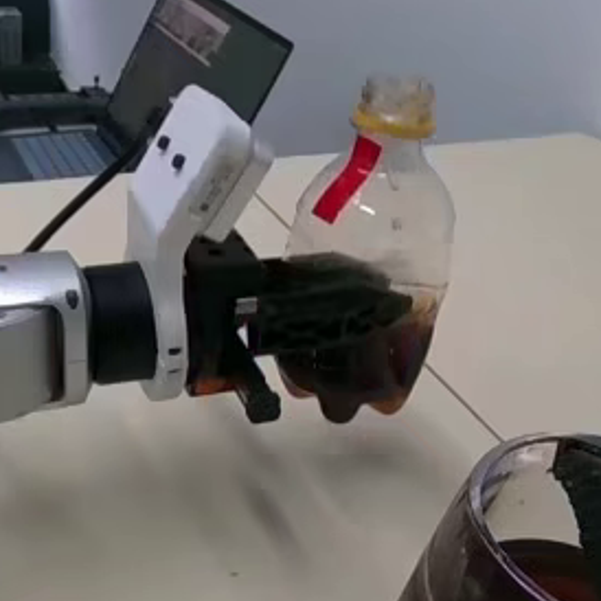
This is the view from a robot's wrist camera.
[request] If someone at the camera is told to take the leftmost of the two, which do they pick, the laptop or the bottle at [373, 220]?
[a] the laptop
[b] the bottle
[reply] a
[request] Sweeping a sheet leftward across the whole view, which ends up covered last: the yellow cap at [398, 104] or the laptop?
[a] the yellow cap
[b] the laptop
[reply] b
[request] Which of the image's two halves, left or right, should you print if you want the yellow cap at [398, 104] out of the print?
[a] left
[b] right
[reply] a
